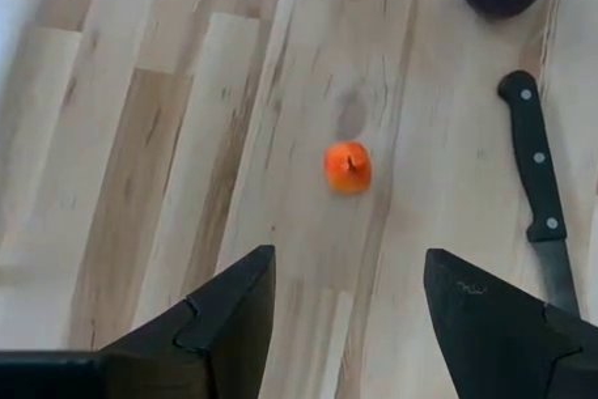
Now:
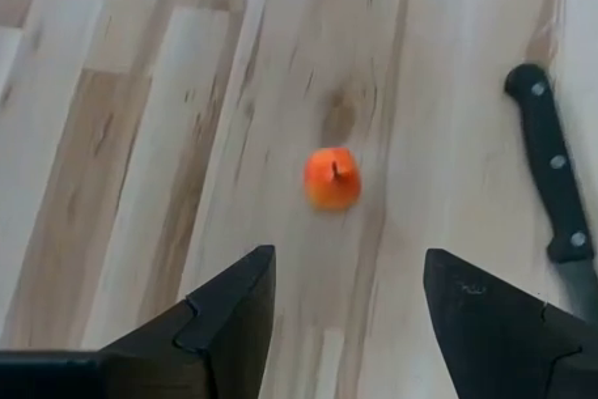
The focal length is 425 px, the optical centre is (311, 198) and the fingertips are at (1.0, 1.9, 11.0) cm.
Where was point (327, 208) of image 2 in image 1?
[342, 193]
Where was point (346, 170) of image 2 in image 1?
[359, 162]
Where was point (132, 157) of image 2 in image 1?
[178, 146]
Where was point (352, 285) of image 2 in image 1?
[362, 257]
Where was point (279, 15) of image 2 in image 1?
[304, 23]
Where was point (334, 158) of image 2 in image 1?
[349, 152]
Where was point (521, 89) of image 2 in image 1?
[511, 93]
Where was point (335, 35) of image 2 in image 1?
[352, 42]
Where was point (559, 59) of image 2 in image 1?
[548, 67]
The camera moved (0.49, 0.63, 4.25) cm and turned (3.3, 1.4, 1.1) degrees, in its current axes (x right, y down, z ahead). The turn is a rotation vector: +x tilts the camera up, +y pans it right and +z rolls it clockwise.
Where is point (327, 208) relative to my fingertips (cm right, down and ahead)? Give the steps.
In image 1: (342, 193)
Lens distortion: small
Corrected for the turn = (342, 193) rotated by (-3.3, -1.4, -1.1) degrees = (332, 217)
Shift in y = 217 - 208 = 9 px, too small to triangulate
Depth by eye: about 22.6 cm
Right of the camera = (x - centre x) * depth / focal length = (327 - 311) * 22.6 / 425 = 0.9 cm
Down from the camera = (y - centre y) * depth / focal length = (208 - 198) * 22.6 / 425 = 0.5 cm
Offset = (right, down, depth) - fingertips = (0.9, 0.5, 22.6) - (1.0, 1.9, 11.0) = (-0.1, -1.4, 11.6) cm
Would closing now pinch that exact spot? no
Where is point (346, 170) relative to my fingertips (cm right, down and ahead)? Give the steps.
In image 1: (359, 162)
Lens distortion: small
Corrected for the turn = (359, 162) rotated by (-3.3, -1.4, -1.1) degrees = (348, 186)
Shift in y = 186 - 170 = 16 px
Pixels from centre = 186 - 198 = -12 px
Depth = (focal length * move down - pixels from centre * move ahead) / shift = (425 * 0.63 - (-12) * 4.25) / 16 = (267.75 - (-51)) / 16 = 318.75 / 16 = 19.9 cm
Right of the camera = (x - centre x) * depth / focal length = (346 - 311) * 19.9 / 425 = 1.6 cm
Down from the camera = (y - centre y) * depth / focal length = (170 - 198) * 19.9 / 425 = -1.3 cm
Offset = (right, down, depth) - fingertips = (1.6, -1.3, 19.9) - (1.0, 1.9, 11.0) = (0.6, -3.2, 8.9) cm
Would closing now pinch that exact spot? no
